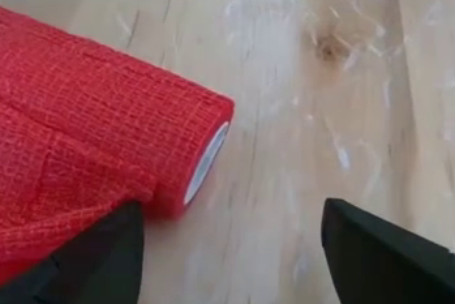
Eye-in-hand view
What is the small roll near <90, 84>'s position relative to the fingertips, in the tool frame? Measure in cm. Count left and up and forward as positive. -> [3.9, 3.2, 1.9]
